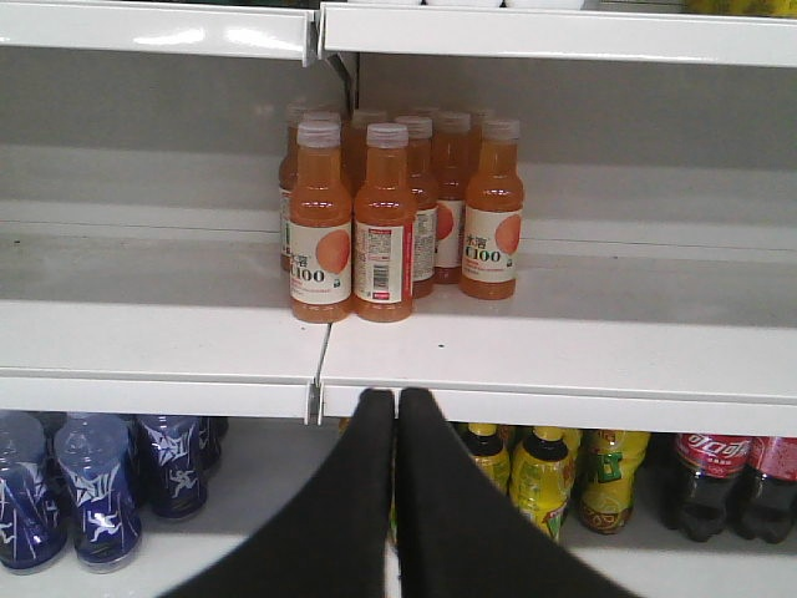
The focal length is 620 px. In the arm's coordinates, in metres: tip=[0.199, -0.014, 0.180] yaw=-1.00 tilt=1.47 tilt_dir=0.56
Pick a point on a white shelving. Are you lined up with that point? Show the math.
White shelving: pixel (355, 28)
Going straight down, the gripper lands: below the picture
Offset right in the picture ≈ -0.026 m
Offset up in the picture ≈ 0.353 m
Picture right, in the arm's axes = (cos(yaw), sin(yaw)) = (cos(-1.00), sin(-1.00)) = (0.540, -0.841)
Picture up, in the arm's axes = (-sin(yaw), cos(yaw)) = (0.841, 0.540)
Move = offset right · picture right + offset up · picture up = -0.026 · (0.540, -0.841) + 0.353 · (0.841, 0.540) = (0.283, 0.212) m
New position = tip + move = (0.199, -0.014) + (0.283, 0.212) = (0.482, 0.198) m
Distance to move = √(0.283² + 0.212²) = 0.354 m
Lined up (within 0.02 m)? 0.354 ≥ 0.02, so no
